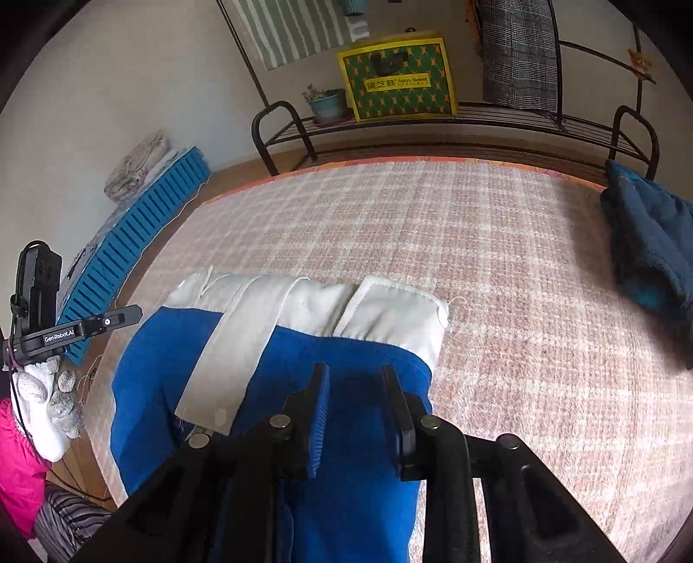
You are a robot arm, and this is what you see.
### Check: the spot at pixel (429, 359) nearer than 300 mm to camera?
Yes.

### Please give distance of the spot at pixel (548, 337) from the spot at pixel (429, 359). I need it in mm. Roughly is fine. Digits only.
105

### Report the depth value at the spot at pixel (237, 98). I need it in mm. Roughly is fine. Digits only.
1132

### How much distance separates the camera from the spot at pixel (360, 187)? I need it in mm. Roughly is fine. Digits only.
340

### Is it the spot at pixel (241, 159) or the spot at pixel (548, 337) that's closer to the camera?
spot at pixel (548, 337)

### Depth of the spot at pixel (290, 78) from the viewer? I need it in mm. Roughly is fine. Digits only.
906

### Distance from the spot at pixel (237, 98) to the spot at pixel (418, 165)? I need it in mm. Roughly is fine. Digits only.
1477

